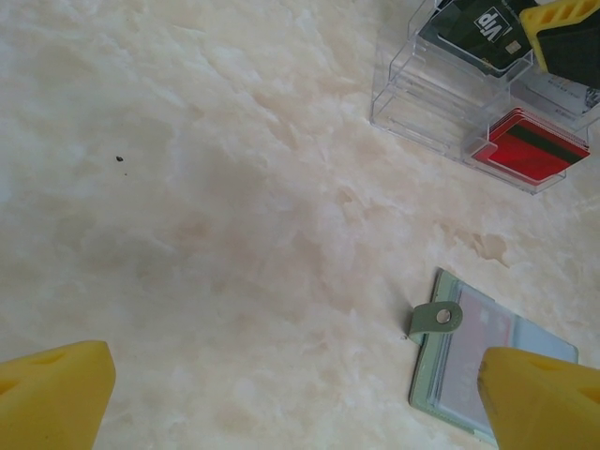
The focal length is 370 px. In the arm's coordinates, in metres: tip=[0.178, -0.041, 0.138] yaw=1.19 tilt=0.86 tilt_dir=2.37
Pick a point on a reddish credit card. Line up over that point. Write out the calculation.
Reddish credit card: at (534, 150)
Where the gripper would land: (202, 354)
Error right in the picture ≈ 0.267 m
Error up in the picture ≈ 0.172 m
Picture right, in the arm's axes = (cos(yaw), sin(yaw)) = (cos(1.19), sin(1.19)) = (0.372, 0.928)
Picture up, in the arm's axes = (-sin(yaw), cos(yaw)) = (-0.928, 0.372)
Move = error right · picture right + error up · picture up = 0.267 · (0.372, 0.928) + 0.172 · (-0.928, 0.372) = (-0.060, 0.312) m
Target = tip + move = (0.178, -0.041) + (-0.060, 0.312) = (0.118, 0.271) m
Distance to move = √((-0.060)² + 0.312²) = 0.318 m
Lined up before moving (within 0.02 m)? 0.318 ≥ 0.02, so no
